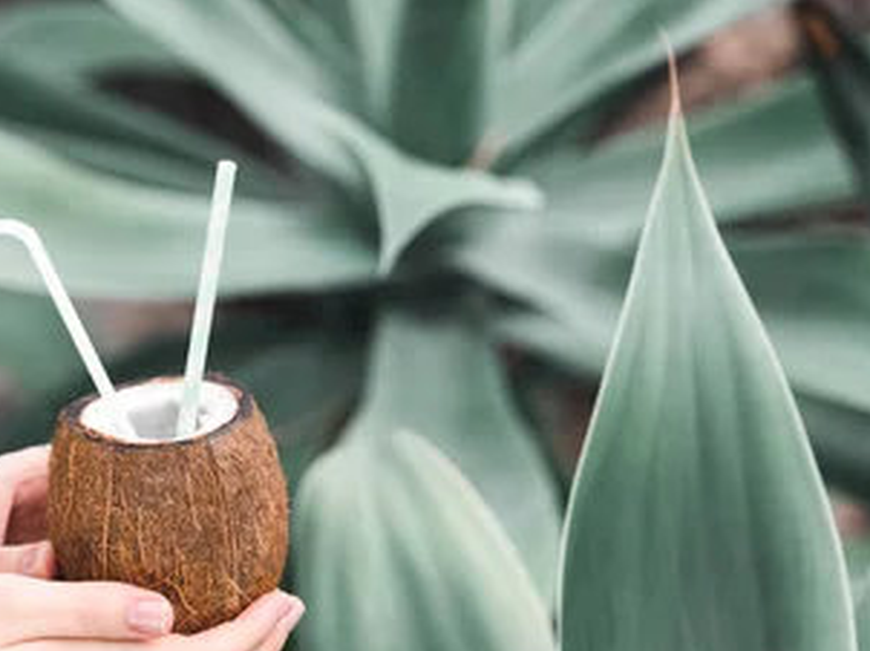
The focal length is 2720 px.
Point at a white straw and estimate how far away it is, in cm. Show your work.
Position in the image: (205, 298)
Edge pixels: (185, 436), (226, 159)
Size in the image = √((226 - 185)² + (436 - 159)²) = 280 px
Physical size ≈ 11.6 cm
Distance from the camera = focal length × physical size / size in the image = 2720 × 11.6 / 280 = 112.7 cm
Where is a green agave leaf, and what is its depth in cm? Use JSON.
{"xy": [707, 640], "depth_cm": 117.5}
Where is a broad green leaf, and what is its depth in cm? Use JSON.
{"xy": [30, 188], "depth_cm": 151.8}
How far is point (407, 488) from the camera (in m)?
1.307
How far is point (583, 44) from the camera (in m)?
1.631
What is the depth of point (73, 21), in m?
2.005
